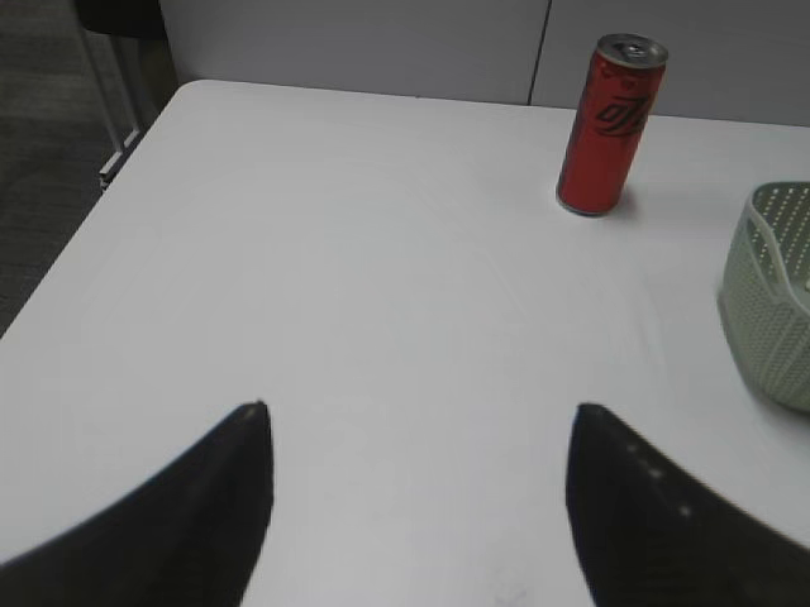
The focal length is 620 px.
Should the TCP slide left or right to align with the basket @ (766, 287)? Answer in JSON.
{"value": "right"}

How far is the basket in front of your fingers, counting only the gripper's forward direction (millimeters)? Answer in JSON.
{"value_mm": 256}

